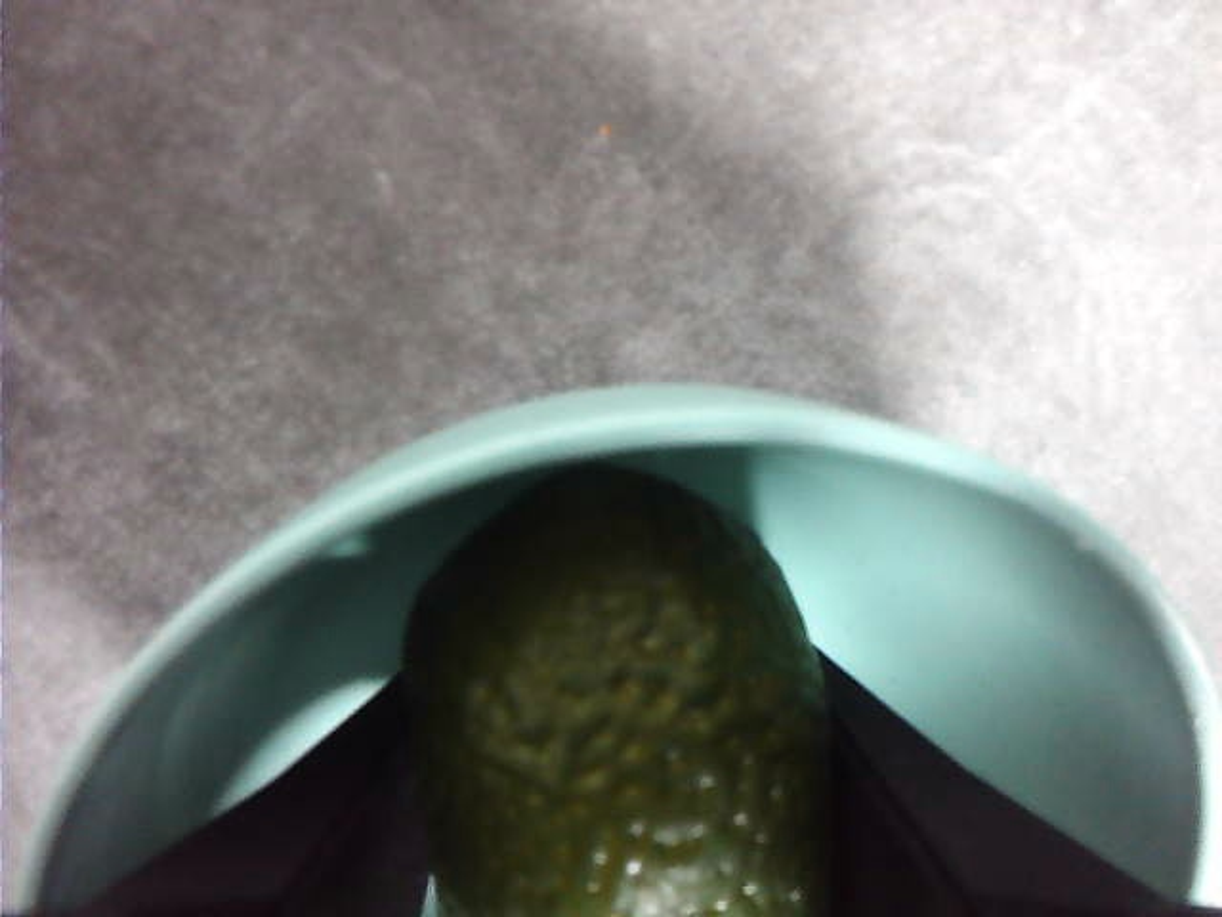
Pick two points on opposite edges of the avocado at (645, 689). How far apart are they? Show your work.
Real size ≈ 4.4 cm
Opposite edges: (401, 689), (823, 689)
Size in pixels = 823 − 401 = 422 px
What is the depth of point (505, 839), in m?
0.074
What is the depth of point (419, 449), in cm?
12.3
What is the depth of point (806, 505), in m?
0.129
